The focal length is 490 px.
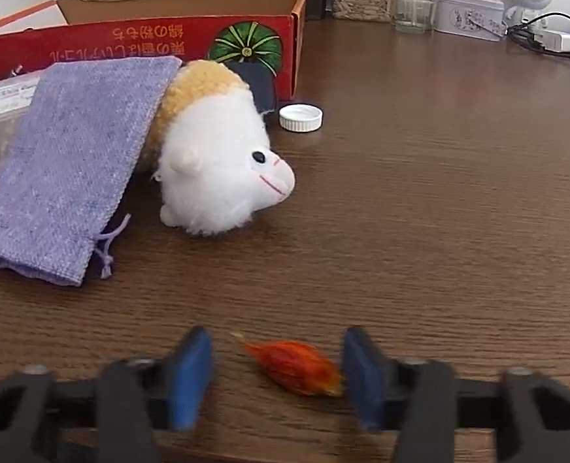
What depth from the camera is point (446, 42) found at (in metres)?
0.608

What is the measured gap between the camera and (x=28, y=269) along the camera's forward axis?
0.197 meters

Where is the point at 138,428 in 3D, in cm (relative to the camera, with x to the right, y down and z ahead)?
(-2.3, 3.1, 7.0)

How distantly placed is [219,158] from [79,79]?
4.72 inches

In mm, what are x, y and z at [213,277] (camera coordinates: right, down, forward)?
(-31, 20, 209)

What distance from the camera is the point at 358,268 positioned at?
21.5 cm

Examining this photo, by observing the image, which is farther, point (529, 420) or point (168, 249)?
point (168, 249)

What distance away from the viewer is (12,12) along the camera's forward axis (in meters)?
0.867

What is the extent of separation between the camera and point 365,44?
0.567 metres

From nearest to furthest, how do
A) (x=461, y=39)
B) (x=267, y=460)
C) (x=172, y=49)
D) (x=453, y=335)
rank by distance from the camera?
(x=267, y=460) < (x=453, y=335) < (x=172, y=49) < (x=461, y=39)

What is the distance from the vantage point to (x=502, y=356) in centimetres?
17.1

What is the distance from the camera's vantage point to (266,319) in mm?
188

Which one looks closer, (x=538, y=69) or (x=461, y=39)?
(x=538, y=69)

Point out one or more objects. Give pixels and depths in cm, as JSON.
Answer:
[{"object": "box", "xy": [146, 41], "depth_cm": 35.7}]

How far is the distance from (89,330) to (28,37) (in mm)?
303

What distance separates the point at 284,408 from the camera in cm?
15.5

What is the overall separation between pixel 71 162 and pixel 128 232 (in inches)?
1.98

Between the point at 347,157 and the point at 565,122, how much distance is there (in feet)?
0.760
